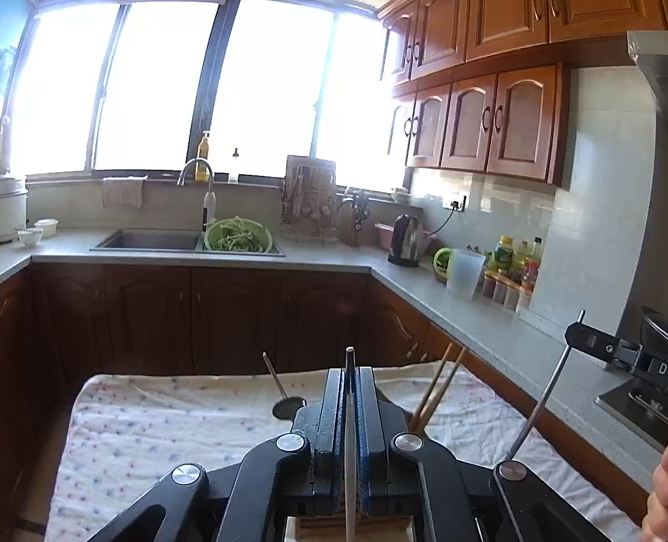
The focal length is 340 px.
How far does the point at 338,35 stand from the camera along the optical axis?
5.762 feet

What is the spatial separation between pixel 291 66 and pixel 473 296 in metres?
1.633

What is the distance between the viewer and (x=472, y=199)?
159.8cm

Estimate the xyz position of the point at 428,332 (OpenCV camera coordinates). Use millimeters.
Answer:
(291, 189, 1005)

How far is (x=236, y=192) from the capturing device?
167.0 centimetres

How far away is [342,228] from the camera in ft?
5.776

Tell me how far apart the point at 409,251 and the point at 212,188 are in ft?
3.238

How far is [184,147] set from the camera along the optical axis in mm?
1700

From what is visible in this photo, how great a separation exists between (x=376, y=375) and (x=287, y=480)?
0.611 meters

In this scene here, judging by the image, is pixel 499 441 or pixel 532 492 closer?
pixel 532 492

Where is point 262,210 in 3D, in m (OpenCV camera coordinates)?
(-0.374, -0.316, 1.722)

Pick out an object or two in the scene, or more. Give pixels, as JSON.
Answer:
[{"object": "thin metal utensil", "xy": [350, 513]}]

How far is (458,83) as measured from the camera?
125.9cm

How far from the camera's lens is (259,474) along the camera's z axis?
66mm

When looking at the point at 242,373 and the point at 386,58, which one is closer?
the point at 242,373

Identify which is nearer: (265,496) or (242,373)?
(265,496)

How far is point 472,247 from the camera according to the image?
156.6cm

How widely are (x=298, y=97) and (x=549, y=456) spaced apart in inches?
79.60
